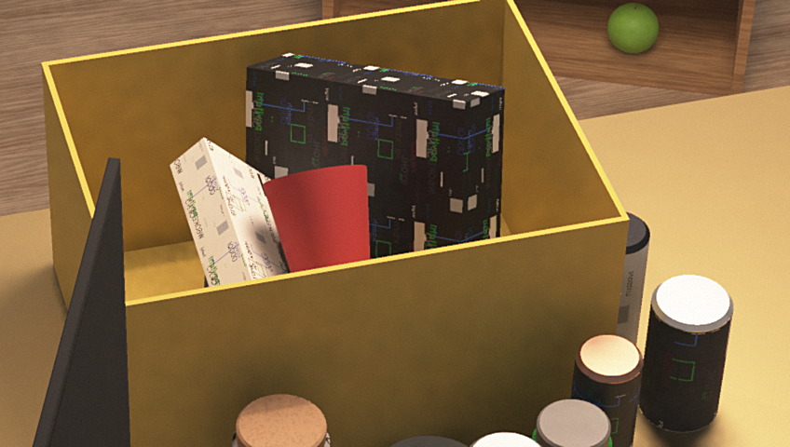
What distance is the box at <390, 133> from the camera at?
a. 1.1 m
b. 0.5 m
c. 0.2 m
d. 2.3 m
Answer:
d
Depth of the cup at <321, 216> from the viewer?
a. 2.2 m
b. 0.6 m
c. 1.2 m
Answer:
a
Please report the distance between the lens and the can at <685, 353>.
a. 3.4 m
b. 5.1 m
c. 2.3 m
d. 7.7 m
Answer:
c
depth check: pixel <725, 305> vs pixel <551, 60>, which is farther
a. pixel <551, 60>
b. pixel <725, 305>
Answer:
a
